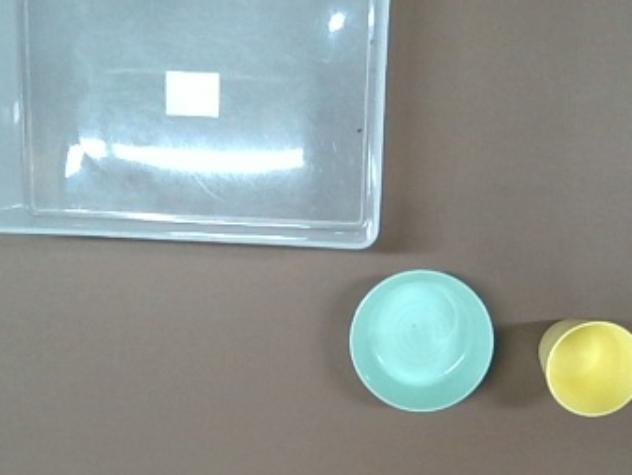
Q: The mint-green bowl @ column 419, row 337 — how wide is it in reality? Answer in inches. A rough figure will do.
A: Probably around 5 inches.
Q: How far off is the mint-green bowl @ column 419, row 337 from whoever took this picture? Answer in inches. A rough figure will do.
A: 26 inches from the camera.
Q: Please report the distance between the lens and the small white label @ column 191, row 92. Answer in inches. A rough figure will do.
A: Close to 24 inches.
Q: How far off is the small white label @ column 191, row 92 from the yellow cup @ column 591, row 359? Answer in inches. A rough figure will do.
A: It's about 16 inches.
